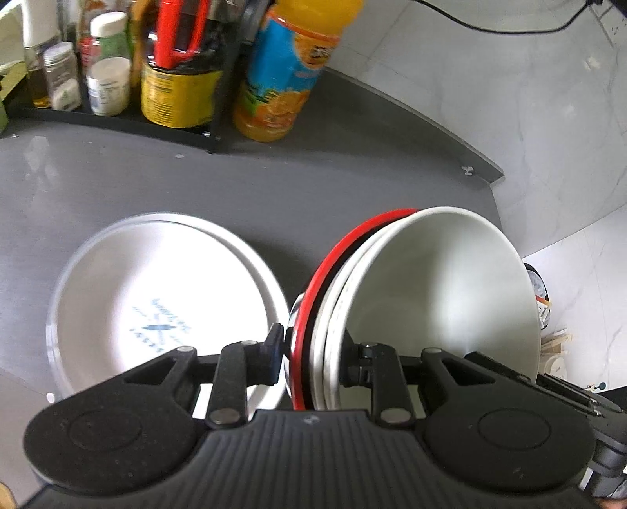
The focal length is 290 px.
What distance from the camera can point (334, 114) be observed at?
1.467 ft

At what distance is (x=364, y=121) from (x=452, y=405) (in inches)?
20.08

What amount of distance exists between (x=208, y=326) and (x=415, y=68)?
0.502 meters

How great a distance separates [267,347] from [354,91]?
48.4cm

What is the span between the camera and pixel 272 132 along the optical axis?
0.348 metres

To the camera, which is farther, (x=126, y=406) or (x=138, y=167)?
(x=138, y=167)

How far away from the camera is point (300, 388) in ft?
0.368

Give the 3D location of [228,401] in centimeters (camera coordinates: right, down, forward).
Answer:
(-2.1, 3.5, 6.5)

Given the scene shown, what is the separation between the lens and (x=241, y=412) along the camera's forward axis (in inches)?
2.40

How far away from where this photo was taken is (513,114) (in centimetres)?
43.5

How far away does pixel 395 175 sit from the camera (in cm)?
45.8

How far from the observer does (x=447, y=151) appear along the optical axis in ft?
1.786

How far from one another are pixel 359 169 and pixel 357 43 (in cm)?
21.9

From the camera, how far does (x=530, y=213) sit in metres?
0.727

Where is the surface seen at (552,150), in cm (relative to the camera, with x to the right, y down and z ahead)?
(57.6, -27.0, 48.6)

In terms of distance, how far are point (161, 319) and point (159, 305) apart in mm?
13

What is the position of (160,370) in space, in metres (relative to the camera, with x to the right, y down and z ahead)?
(-0.050, 0.035, 0.081)

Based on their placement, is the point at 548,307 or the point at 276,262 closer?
the point at 276,262

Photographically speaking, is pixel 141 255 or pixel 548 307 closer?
pixel 141 255

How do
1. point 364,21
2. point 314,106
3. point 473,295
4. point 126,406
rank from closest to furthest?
point 126,406
point 473,295
point 364,21
point 314,106

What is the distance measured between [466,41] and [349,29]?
0.197 m

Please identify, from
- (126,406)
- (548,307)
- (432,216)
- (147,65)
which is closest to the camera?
(126,406)

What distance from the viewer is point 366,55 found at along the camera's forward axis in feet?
1.272
